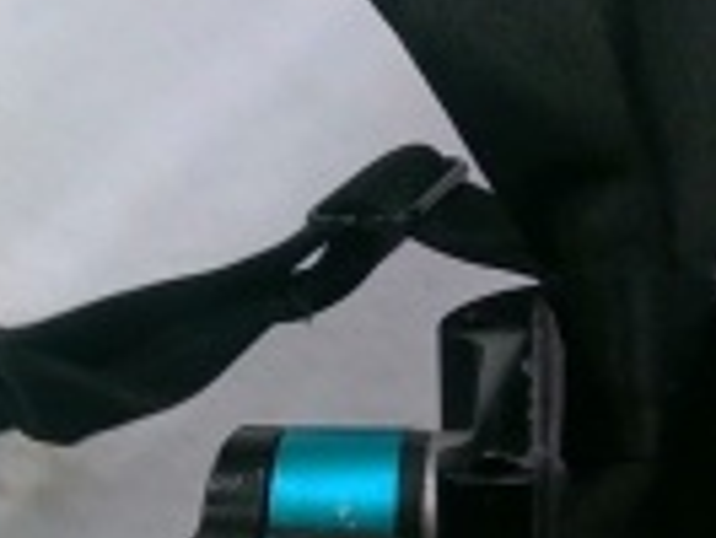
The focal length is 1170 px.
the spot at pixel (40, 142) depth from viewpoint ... 18.6 centimetres
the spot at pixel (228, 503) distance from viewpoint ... 8.7 centimetres
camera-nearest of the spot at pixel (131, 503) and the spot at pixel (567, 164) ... the spot at pixel (567, 164)
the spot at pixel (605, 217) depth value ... 8.1 centimetres
